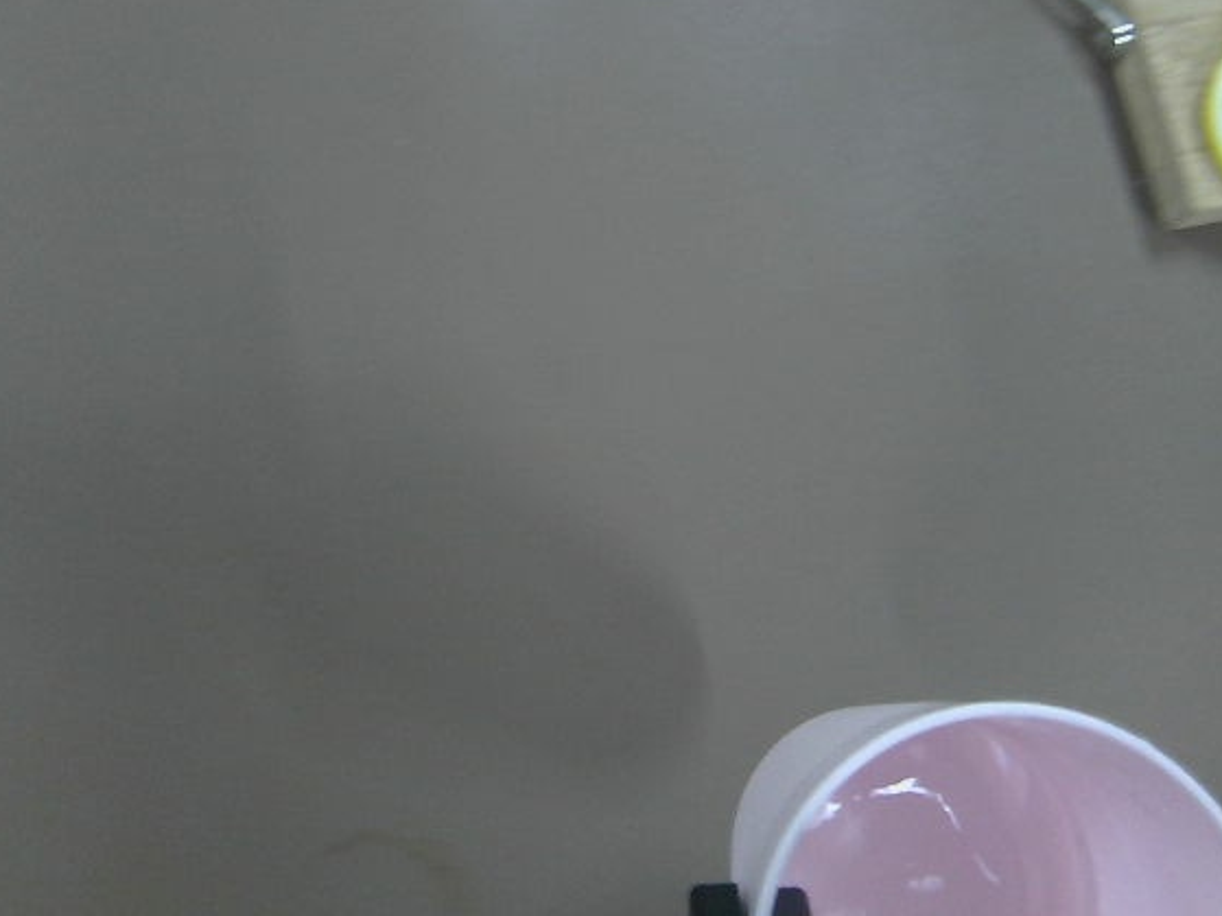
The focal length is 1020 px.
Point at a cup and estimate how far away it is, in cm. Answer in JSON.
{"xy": [995, 807], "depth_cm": 23.1}
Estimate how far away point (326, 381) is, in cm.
30.0
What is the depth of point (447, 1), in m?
0.328
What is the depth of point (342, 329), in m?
0.304
